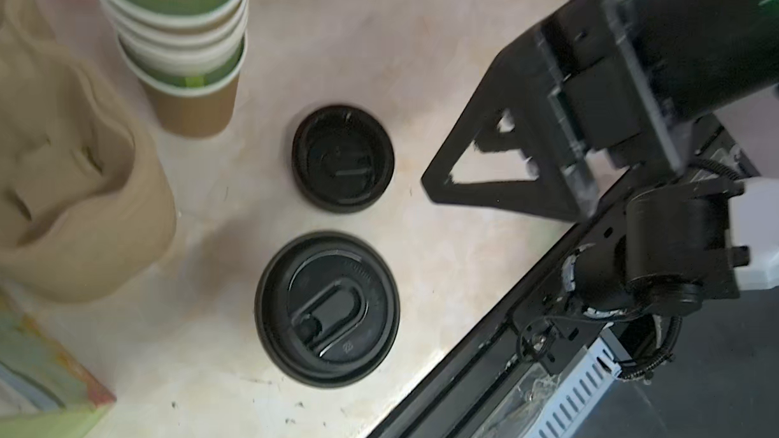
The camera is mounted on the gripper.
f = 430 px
Width of the black lid at 326,289 please. (in cm) No need to be exact. Leave out the unit.
=> 9
Estimate depth: the black lid at 326,289. (in cm) No need to be exact. Leave out the unit.
=> 25
